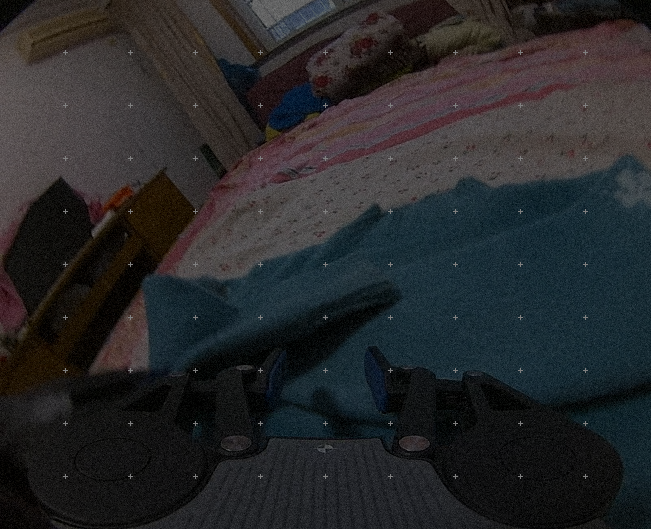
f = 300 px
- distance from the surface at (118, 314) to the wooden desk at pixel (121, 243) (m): 0.301
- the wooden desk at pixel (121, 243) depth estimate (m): 1.082
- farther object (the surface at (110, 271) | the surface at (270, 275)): surface at (110, 271)
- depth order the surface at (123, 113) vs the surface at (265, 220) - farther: surface at (123, 113)
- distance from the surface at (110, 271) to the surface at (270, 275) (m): 1.059
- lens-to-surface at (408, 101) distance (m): 0.587
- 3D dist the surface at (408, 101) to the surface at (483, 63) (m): 0.258
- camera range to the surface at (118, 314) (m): 1.053
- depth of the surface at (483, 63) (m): 0.547
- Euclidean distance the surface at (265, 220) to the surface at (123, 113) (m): 1.956
